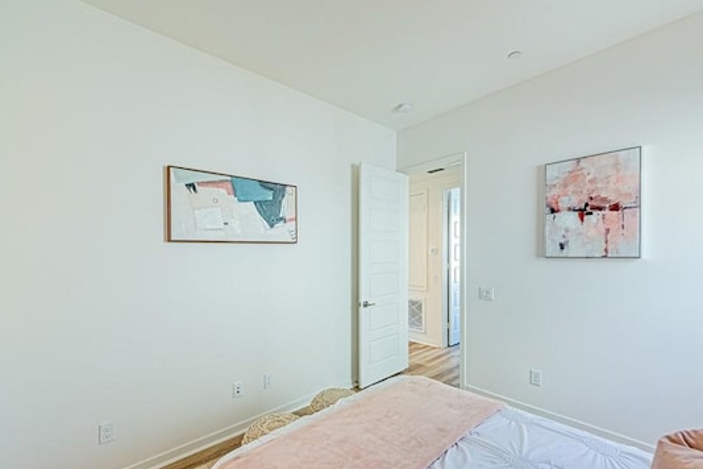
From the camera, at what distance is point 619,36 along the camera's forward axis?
7.44 ft

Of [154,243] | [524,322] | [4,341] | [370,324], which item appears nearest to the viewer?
[4,341]

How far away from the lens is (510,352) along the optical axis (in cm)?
286

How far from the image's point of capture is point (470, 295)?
10.3 feet

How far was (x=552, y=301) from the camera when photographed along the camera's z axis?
2631 millimetres

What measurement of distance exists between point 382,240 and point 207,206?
70.9 inches

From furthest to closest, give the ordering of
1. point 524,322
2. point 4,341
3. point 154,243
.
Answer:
point 524,322 → point 154,243 → point 4,341

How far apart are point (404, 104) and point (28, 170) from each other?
2756 millimetres

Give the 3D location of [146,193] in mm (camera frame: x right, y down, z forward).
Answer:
(-1260, -252, 2058)

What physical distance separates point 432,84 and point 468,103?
21.1 inches

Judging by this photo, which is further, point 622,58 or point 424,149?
point 424,149

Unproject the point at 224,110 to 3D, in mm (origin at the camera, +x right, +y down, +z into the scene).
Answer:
(-922, -895, 2450)

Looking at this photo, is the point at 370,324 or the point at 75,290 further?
the point at 370,324

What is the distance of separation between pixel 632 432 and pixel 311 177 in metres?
2.96

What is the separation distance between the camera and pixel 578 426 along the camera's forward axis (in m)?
2.45

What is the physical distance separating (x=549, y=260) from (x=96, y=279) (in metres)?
3.06

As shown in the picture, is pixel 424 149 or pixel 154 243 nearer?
pixel 154 243

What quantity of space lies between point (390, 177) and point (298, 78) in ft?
4.54

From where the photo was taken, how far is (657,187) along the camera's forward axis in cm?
220

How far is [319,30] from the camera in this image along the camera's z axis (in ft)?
7.03

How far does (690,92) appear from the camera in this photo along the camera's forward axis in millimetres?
2098

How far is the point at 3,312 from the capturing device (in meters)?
1.59

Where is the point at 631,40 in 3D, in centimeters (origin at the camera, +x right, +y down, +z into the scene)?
(183, -127, 230)
